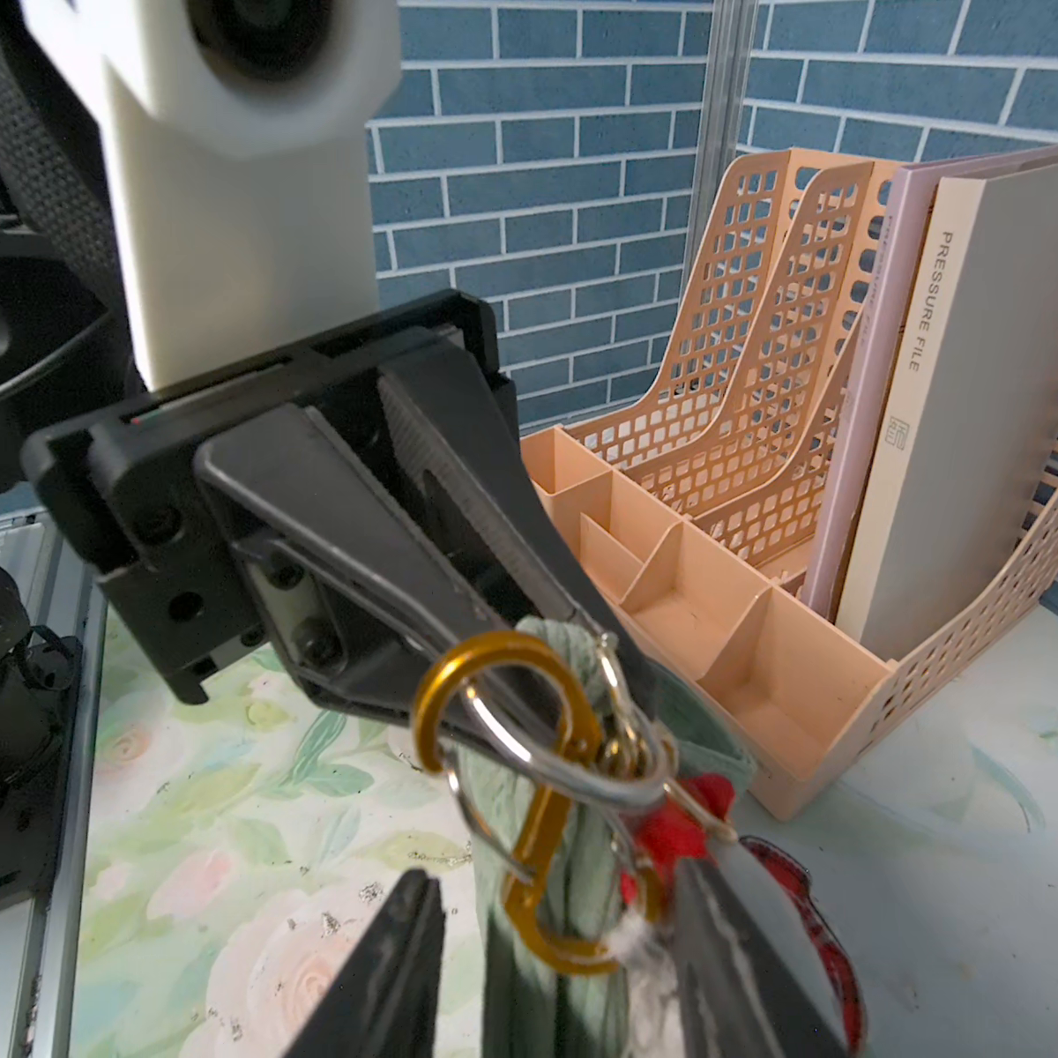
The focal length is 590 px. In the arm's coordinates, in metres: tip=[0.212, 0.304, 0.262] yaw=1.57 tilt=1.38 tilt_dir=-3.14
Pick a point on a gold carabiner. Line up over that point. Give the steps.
Gold carabiner: at (577, 747)
Spot straight below the gripper: (545, 888)
Gap right in the image ≈ 0.004 m
Gap up in the image ≈ 0.010 m
Image right, in the arm's axes = (cos(yaw), sin(yaw)) = (cos(1.57), sin(1.57)) = (0.001, 1.000)
Image up, in the arm's axes = (-sin(yaw), cos(yaw)) = (-1.000, 0.001)
Move = gap right · image right + gap up · image up = 0.004 · (0.001, 1.000) + 0.010 · (-1.000, 0.001) = (-0.010, 0.004) m
Target = tip + move = (0.212, 0.304) + (-0.010, 0.004) = (0.202, 0.308) m
Distance to move = √((-0.010)² + 0.004²) = 0.011 m
Lined up already (within 0.02 m)? 0.011 < 0.02, so yes
